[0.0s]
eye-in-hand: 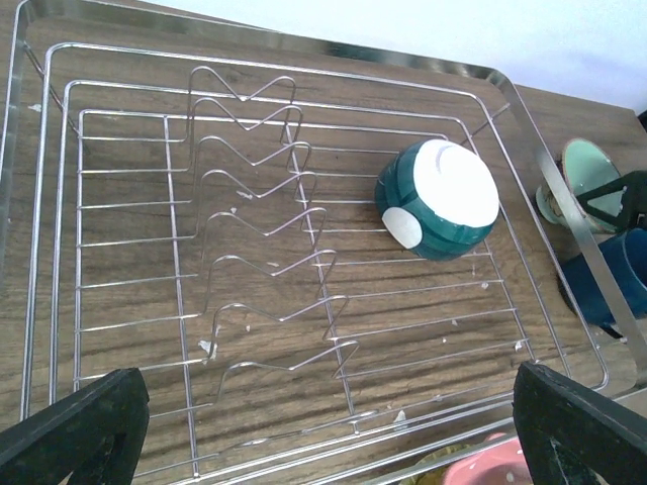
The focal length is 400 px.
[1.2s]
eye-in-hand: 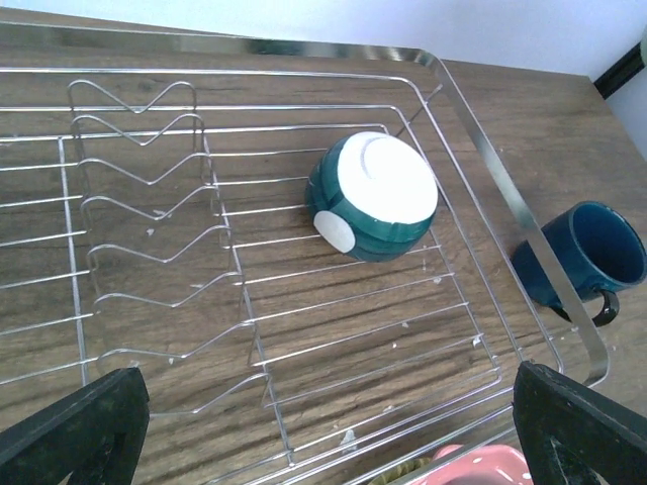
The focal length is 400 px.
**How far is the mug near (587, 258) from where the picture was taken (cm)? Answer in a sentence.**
Seen from the camera, the mug near (587, 258) lies at a depth of 34.8cm.

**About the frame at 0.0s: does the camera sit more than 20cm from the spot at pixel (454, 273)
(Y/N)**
Y

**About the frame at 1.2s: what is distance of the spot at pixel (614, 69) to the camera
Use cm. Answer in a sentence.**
The camera sees the spot at pixel (614, 69) at a depth of 69.3cm.

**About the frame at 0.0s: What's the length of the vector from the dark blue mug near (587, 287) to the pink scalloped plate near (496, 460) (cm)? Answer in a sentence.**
Taking depth into account, the dark blue mug near (587, 287) and the pink scalloped plate near (496, 460) are 22.3cm apart.

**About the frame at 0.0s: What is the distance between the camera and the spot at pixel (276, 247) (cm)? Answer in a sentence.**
In camera coordinates, the spot at pixel (276, 247) has a depth of 34.9cm.

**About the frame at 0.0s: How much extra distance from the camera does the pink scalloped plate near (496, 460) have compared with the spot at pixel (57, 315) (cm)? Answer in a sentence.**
The pink scalloped plate near (496, 460) is more remote from the camera than the spot at pixel (57, 315) by 6.1cm.

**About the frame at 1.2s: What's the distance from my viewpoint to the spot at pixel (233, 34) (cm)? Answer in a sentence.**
The spot at pixel (233, 34) lies at roughly 45.9cm from the camera.

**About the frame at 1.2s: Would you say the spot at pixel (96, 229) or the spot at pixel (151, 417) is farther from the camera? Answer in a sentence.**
Seen from the camera, of the spot at pixel (96, 229) and the spot at pixel (151, 417) the further one is the spot at pixel (96, 229).

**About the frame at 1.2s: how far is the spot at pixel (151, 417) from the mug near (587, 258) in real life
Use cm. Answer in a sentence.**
A straight line from the mug near (587, 258) to the spot at pixel (151, 417) would be 37.3cm long.

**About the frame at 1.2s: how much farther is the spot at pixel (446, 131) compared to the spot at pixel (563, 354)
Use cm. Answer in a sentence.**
The depth of the spot at pixel (446, 131) exceeds that of the spot at pixel (563, 354) by 10.2cm.

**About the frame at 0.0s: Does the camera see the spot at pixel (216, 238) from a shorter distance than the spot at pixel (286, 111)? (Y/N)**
Y

